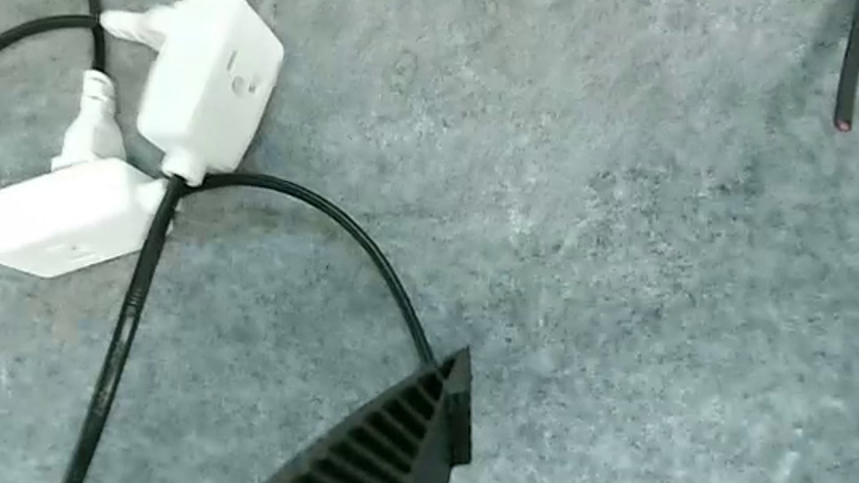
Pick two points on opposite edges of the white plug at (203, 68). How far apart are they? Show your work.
True span ≈ 5.0 cm
Edge pixels: (181, 1), (236, 166)
Span in pixels = √((236 - 181)² + (166 - 1)²) = 174 px
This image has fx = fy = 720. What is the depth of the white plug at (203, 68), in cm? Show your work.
Distance = focal length × true span / span in pixels = 720 × 5.0 / 174 = 20.7 cm
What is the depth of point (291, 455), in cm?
20.3
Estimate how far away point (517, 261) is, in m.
0.200
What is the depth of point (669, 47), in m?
0.203
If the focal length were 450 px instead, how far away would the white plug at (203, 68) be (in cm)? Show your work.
Distance = focal length × true span / span in pixels = 450 × 5.0 / 174 = 12.9 cm
